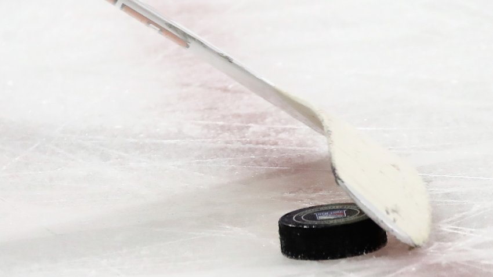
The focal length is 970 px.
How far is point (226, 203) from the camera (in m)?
0.857
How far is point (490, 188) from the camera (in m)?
0.826
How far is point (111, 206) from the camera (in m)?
0.870
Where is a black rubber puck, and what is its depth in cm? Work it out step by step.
Position in the image: (329, 233)
Edge pixels: (279, 233), (384, 232)
Size in the image = sqrt((384 - 279)^2 + (233 - 232)^2) = 105 px
Physical size ≈ 7.6 cm
Distance from the camera = focal length * physical size / size in the image = 970 * 7.6 / 105 = 70.2 cm
